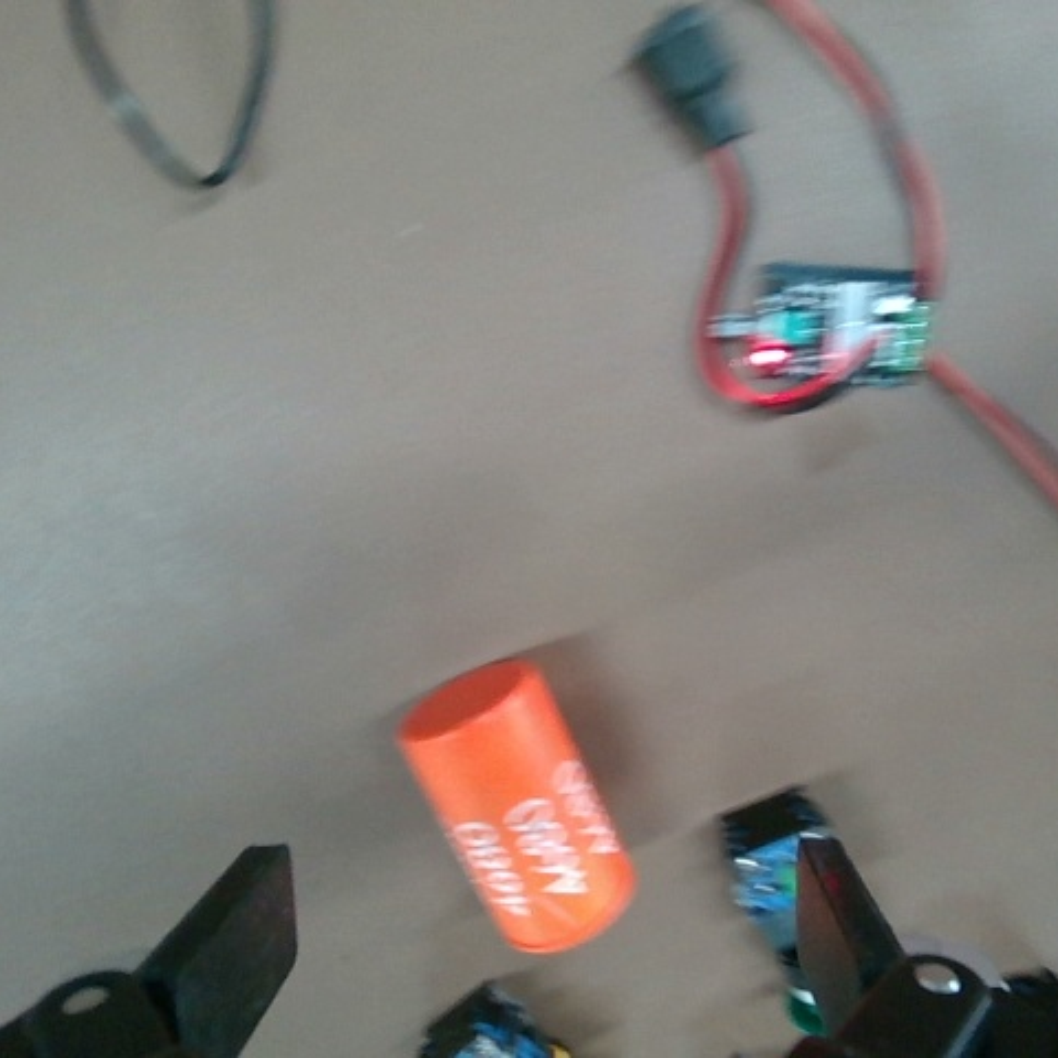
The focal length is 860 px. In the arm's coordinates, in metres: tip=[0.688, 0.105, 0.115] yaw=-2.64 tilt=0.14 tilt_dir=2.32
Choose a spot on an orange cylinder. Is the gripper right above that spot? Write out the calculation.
Orange cylinder: pixel (488, 743)
Going straight down, the gripper lands at: (560, 644)
Gap right in the image ≈ -0.020 m
Gap up in the image ≈ -0.016 m
Image right, in the arm's axes = (cos(yaw), sin(yaw)) = (cos(-2.64), sin(-2.64)) = (-0.877, -0.481)
Image up, in the arm's axes = (-sin(yaw), cos(yaw)) = (0.481, -0.877)
Move = gap right · image right + gap up · image up = -0.020 · (-0.877, -0.481) + (-0.016) · (0.481, -0.877) = (0.010, 0.024) m
Goal = tip + move = (0.688, 0.105) + (0.010, 0.024) = (0.698, 0.129) m
Distance to move = √(0.010² + 0.024²) = 0.026 m
Lined up (within 0.02 m)? 0.026 ≥ 0.02, so no
